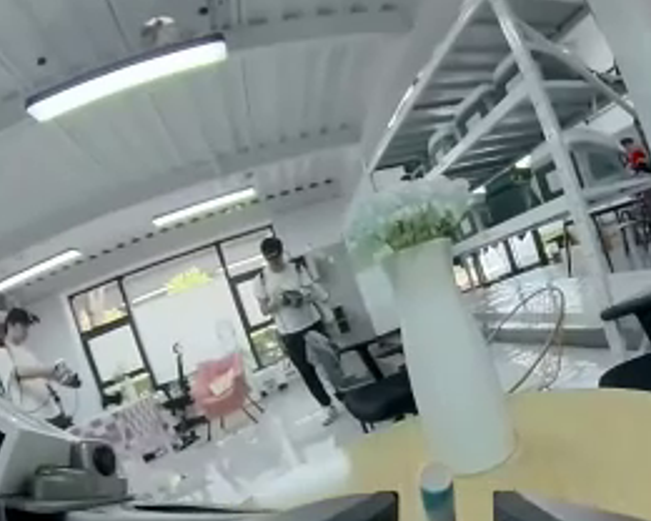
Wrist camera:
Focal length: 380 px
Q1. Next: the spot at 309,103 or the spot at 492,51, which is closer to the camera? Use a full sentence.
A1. When the spot at 309,103 and the spot at 492,51 are compared by distance to the camera, the closer is the spot at 492,51.

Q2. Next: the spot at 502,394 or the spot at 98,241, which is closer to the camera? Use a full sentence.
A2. When the spot at 502,394 and the spot at 98,241 are compared by distance to the camera, the closer is the spot at 502,394.

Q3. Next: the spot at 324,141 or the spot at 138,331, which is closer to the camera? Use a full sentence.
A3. When the spot at 324,141 and the spot at 138,331 are compared by distance to the camera, the closer is the spot at 324,141.

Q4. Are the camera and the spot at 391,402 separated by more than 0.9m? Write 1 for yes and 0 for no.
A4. 1

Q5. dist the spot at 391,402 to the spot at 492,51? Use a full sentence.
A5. The Euclidean distance from the spot at 391,402 to the spot at 492,51 measures 1.75m.

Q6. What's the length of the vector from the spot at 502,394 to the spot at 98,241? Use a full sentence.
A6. As the crow flies, the spot at 502,394 to the spot at 98,241 is 5.66m.

